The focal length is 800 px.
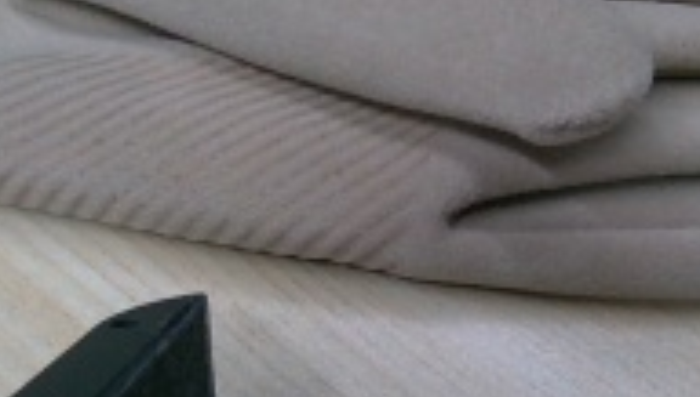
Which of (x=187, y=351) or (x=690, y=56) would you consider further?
(x=690, y=56)

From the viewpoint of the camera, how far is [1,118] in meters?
0.127

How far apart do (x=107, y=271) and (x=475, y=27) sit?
0.065 m

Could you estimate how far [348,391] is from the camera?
108 millimetres

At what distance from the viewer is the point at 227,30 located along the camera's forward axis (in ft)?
0.383

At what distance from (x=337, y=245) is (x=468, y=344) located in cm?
2.3

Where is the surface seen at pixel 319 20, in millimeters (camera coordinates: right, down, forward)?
(-4, -24, 112)

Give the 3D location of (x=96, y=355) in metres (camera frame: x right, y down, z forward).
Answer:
(-0.023, 0.015, 0.076)

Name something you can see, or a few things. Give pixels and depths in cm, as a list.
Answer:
- glove (286,63): 11.4 cm

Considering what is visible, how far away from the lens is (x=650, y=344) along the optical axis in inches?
4.20

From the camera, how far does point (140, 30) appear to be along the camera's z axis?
0.131 m

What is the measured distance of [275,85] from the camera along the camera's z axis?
4.61 inches

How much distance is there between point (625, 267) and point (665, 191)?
13 mm

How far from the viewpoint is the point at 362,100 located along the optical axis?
0.371 ft

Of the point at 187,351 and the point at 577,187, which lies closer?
the point at 187,351

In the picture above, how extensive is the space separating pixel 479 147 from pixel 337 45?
23 millimetres

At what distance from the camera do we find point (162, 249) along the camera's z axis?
124 millimetres
